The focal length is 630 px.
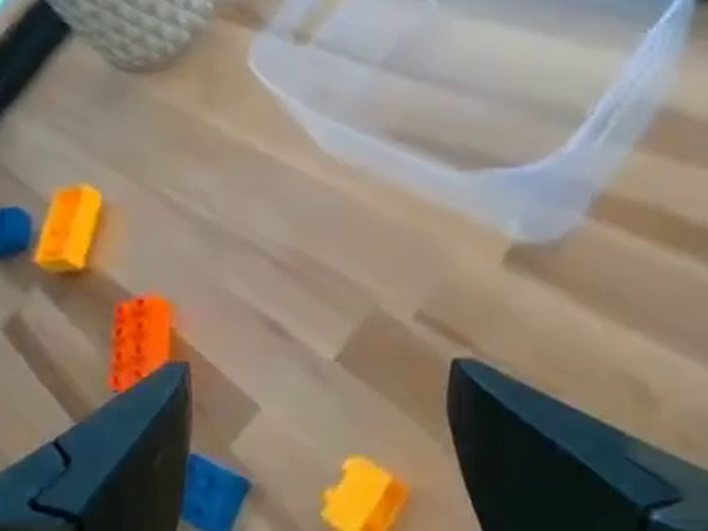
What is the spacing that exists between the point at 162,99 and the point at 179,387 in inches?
18.71

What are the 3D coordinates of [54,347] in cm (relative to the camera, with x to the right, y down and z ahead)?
(-21.8, 6.0, 42.8)

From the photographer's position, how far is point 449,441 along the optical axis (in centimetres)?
30.7

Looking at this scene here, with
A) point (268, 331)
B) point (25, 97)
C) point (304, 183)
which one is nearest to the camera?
point (268, 331)

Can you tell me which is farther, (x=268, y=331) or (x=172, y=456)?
(x=268, y=331)

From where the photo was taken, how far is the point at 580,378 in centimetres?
30.2

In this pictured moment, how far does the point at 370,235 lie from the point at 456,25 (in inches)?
6.45

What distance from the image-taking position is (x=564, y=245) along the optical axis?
336 millimetres

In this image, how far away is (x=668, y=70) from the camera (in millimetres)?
344

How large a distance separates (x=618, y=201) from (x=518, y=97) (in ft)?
0.30

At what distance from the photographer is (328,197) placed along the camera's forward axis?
15.92 inches

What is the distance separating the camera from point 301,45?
48.6 cm

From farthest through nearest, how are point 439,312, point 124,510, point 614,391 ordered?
point 439,312 → point 614,391 → point 124,510

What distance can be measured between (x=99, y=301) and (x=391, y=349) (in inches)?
8.88

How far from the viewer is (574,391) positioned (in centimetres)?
29.9

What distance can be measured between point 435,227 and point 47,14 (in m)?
0.52

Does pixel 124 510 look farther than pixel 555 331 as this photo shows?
No

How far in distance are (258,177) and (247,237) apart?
0.159ft

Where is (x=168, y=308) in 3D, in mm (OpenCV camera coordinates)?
(-121, 28, 394)

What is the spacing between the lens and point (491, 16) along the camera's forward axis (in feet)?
1.40

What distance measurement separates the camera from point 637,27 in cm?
38.2

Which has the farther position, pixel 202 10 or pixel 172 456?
pixel 202 10

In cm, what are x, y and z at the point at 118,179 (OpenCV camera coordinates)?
(-19.2, -7.0, 48.9)
